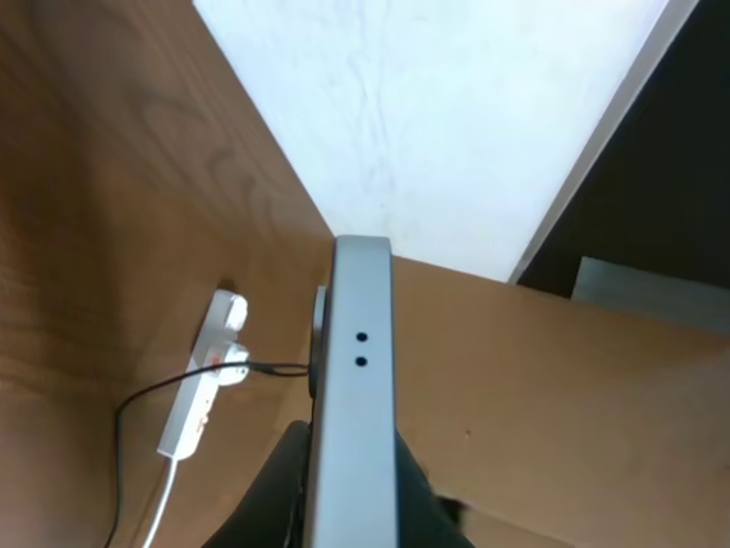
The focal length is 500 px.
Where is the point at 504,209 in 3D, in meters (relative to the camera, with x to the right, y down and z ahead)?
(0.188, -0.088, 0.684)

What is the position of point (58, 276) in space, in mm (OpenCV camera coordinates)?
(-233, 2, 360)

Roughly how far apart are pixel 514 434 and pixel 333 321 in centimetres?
93.5

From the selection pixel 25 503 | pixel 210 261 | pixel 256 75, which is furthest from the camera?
pixel 210 261

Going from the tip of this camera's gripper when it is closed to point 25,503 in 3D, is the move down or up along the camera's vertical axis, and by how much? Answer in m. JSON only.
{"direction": "down", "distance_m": 0.155}

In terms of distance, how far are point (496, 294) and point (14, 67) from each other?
34.82 inches

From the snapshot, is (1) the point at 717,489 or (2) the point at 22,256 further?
(1) the point at 717,489

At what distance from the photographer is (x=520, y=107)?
1.504 feet

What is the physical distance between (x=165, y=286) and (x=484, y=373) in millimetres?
668

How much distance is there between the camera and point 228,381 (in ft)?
1.948

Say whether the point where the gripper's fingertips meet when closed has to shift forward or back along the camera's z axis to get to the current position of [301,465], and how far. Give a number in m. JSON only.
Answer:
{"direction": "back", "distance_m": 0.021}

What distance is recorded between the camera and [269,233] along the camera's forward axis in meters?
0.735

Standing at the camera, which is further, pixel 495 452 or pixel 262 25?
pixel 495 452

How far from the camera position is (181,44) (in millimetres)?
427

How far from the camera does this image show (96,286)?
15.89 inches

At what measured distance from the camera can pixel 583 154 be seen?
1.661ft

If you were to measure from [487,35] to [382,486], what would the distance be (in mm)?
390

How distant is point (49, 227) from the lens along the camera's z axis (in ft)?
1.115

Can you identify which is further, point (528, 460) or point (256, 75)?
point (528, 460)

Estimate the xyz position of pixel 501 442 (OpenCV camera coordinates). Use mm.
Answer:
(251, 313, 932)

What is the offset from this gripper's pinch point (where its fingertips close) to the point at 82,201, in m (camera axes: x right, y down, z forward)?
(-0.210, -0.089, 0.270)

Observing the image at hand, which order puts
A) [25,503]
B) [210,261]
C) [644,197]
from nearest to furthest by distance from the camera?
1. [25,503]
2. [210,261]
3. [644,197]

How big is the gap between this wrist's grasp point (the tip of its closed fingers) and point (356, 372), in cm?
2.3

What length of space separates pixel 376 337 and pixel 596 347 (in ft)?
3.180

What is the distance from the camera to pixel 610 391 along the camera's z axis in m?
0.922

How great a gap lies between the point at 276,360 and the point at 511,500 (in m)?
0.496

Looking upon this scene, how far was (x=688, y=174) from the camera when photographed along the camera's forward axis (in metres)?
0.705
